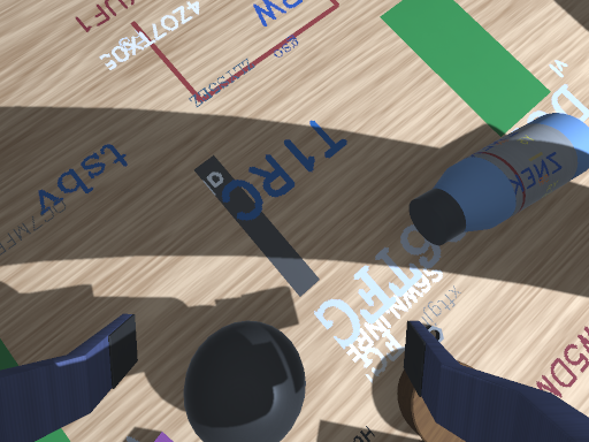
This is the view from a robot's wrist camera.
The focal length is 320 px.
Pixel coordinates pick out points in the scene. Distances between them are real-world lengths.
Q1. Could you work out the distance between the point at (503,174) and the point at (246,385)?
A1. Roughly 16 cm

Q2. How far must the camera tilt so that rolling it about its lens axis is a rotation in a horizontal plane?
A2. Roughly 12 degrees

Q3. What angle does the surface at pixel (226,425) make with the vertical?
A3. Roughly 69 degrees

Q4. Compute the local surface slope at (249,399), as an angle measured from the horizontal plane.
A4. Roughly 9 degrees

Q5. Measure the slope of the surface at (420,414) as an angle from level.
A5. Roughly 1 degree

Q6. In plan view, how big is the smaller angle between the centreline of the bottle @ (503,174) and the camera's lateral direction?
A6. Roughly 29 degrees

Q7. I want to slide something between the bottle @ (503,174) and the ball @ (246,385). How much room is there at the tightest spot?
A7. Roughly 10 cm

